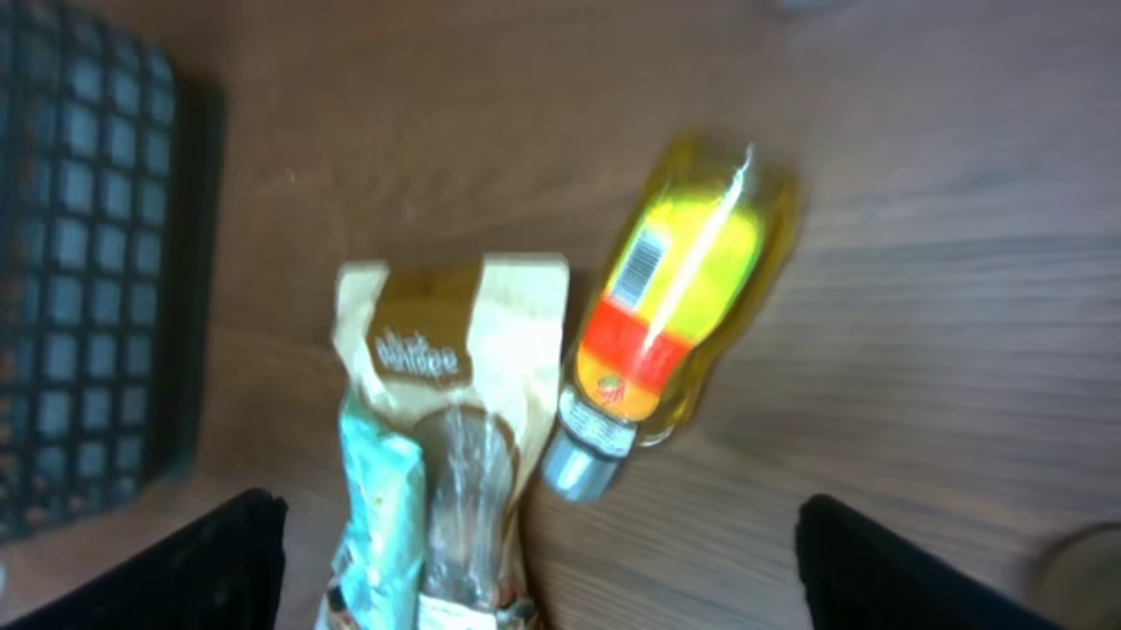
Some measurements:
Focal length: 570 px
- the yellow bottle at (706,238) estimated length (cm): 18
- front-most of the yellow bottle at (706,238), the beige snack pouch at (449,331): yellow bottle
